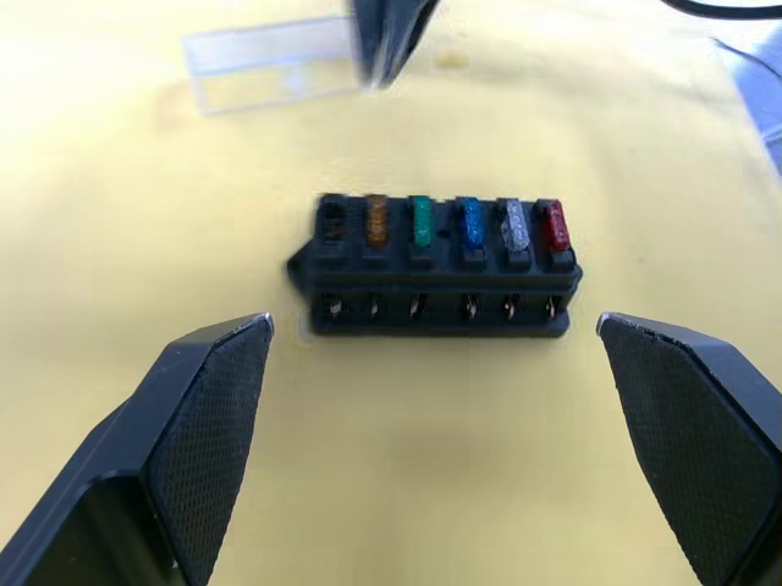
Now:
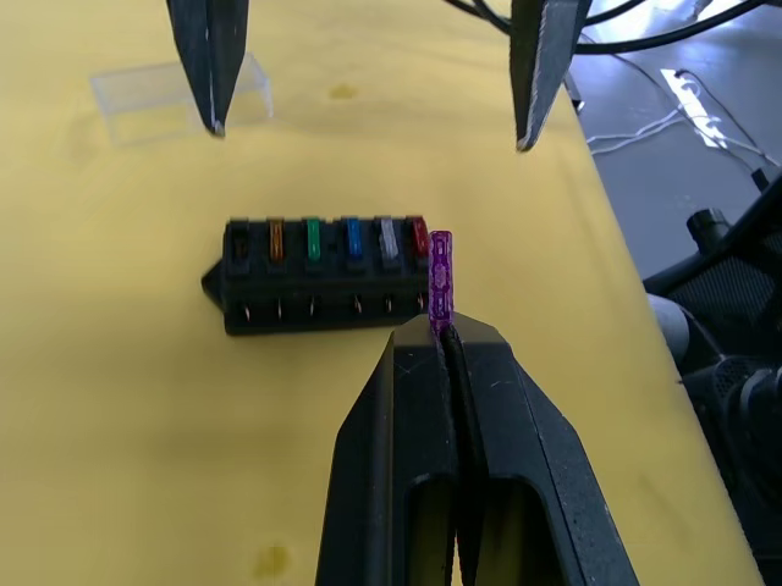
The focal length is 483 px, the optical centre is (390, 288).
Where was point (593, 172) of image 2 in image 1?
[764, 160]
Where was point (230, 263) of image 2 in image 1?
[320, 245]
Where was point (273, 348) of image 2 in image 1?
[363, 353]
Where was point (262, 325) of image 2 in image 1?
[354, 325]
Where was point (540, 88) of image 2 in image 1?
moved
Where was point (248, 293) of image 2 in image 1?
[340, 284]
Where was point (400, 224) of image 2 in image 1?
[529, 208]
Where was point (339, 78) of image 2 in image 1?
[449, 46]
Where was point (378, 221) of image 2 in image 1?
[502, 203]
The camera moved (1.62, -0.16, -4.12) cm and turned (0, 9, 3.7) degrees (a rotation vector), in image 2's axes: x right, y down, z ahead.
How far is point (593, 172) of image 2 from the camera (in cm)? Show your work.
In image 1: (764, 160)
Lens distortion: too large to triangulate
Estimated depth ≈ 31.1 cm
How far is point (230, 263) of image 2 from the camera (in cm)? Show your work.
In image 1: (320, 245)
Lens distortion: small
With the camera's turn undone = (320, 245) rotated by (0, -9, -3.7) degrees = (237, 251)
Parallax in y = 251 - 263 = -12 px
Pixels from centre = 251 - 288 = -37 px
Depth = (focal length × move down - pixels from centre × move ahead) / parallax = (483 × (-0.16) - (-37) × (-4.12)) / (-12) = (-77.28 - 152.44) / (-12) = -229.72 / (-12) = 19.1 cm
